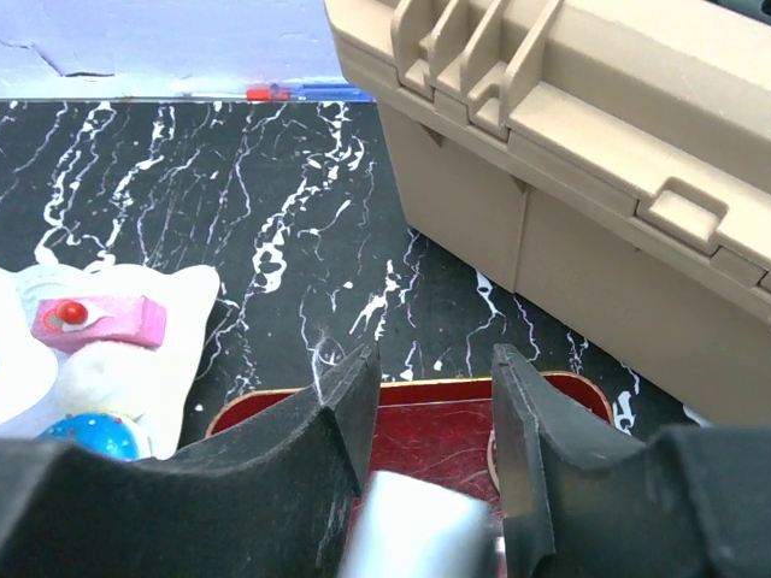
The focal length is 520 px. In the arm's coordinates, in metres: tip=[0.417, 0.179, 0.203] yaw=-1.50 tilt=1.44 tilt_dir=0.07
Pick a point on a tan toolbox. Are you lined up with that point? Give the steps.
Tan toolbox: at (690, 177)
Going straight down, the gripper lands at: (455, 491)
Error right in the image: about 0.089 m
Error up in the image: about 0.065 m
Image right, in the arm's axes = (cos(yaw), sin(yaw)) = (cos(-1.50), sin(-1.50)) = (0.071, -0.997)
Image up, in the arm's axes = (-sin(yaw), cos(yaw)) = (0.997, 0.071)
Move = error right * image right + error up * image up = 0.089 * (0.071, -0.997) + 0.065 * (0.997, 0.071) = (0.071, -0.084) m
New position = tip + move = (0.417, 0.179) + (0.071, -0.084) = (0.488, 0.095) m
Length of the move = sqrt(0.071^2 + (-0.084)^2) = 0.110 m
Lined up (within 0.02 m)? 0.110 >= 0.02, so no
